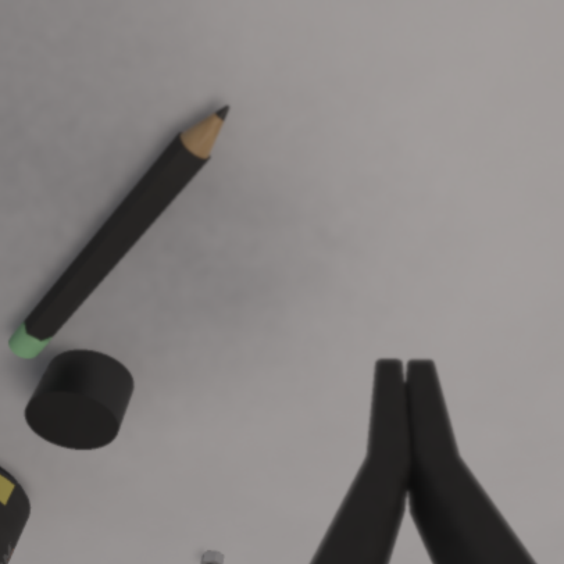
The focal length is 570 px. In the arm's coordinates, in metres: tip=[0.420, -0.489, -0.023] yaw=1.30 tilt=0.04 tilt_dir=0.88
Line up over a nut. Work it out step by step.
Nut: pixel (211, 560)
Where the gripper would land: (381, 237)
Offset right in the image ≈ -0.074 m
Offset up in the image ≈ -0.175 m
Image right, in the arm's axes = (cos(yaw), sin(yaw)) = (cos(1.30), sin(1.30)) = (0.267, 0.964)
Image up, in the arm's axes = (-sin(yaw), cos(yaw)) = (-0.964, 0.267)
Move = offset right * image right + offset up * image up = -0.074 * (0.267, 0.964) + (-0.175) * (-0.964, 0.267) = (0.149, -0.118) m
Goal = tip + move = (0.420, -0.489) + (0.149, -0.118) = (0.569, -0.607) m
Distance to move = sqrt(0.149^2 + (-0.118)^2) = 0.190 m
Lined up already (within 0.02 m)? 0.190 >= 0.02, so no
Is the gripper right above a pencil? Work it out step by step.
Pencil: pixel (118, 234)
Where the gripper would land: (381, 237)
Offset right in the image ≈ -0.072 m
Offset up in the image ≈ 0.008 m
Image right, in the arm's axes = (cos(yaw), sin(yaw)) = (cos(1.30), sin(1.30)) = (0.267, 0.964)
Image up, in the arm's axes = (-sin(yaw), cos(yaw)) = (-0.964, 0.267)
Move = offset right * image right + offset up * image up = -0.072 * (0.267, 0.964) + 0.008 * (-0.964, 0.267) = (-0.027, -0.067) m
Goal = tip + move = (0.420, -0.489) + (-0.027, -0.067) = (0.393, -0.556) m
Distance to move = sqrt((-0.027)^2 + (-0.067)^2) = 0.072 m
Lined up (within 0.02 m)? 0.072 >= 0.02, so no
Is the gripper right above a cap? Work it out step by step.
Cap: pixel (81, 400)
Where the gripper would land: (381, 237)
Offset right in the image ≈ -0.093 m
Offset up in the image ≈ -0.047 m
Image right, in the arm's axes = (cos(yaw), sin(yaw)) = (cos(1.30), sin(1.30)) = (0.267, 0.964)
Image up, in the arm's axes = (-sin(yaw), cos(yaw)) = (-0.964, 0.267)
Move = offset right * image right + offset up * image up = -0.093 * (0.267, 0.964) + (-0.047) * (-0.964, 0.267) = (0.020, -0.102) m
Goal = tip + move = (0.420, -0.489) + (0.020, -0.102) = (0.440, -0.591) m
Distance to move = sqrt(0.020^2 + (-0.102)^2) = 0.104 m
Lined up (within 0.02 m)? 0.104 >= 0.02, so no
